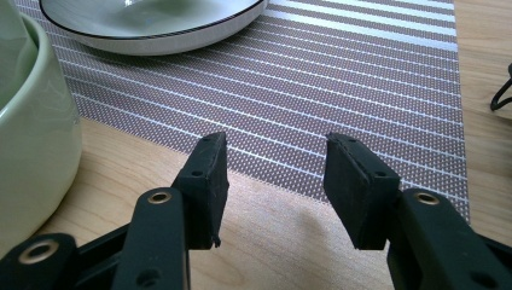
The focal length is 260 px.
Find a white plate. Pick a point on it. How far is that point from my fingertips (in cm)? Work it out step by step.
Where the fingertips would meet: at (275, 160), depth ≈ 11.2 cm
White plate: at (135, 27), depth ≈ 20.9 cm
Ahead = object depth − fingertip depth = 20.9 − 11.2 = 9.7 cm
Right of the fingertips ≈ -10.4 cm
Down from the fingertips ≈ -10.1 cm
Total distance = √(ahead² + right² + down²) = √(9.7² + (-10.4)² + (-10.1)²) = 17.4 cm
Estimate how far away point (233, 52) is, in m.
0.196
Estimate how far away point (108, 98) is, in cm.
16.9
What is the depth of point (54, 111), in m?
0.095
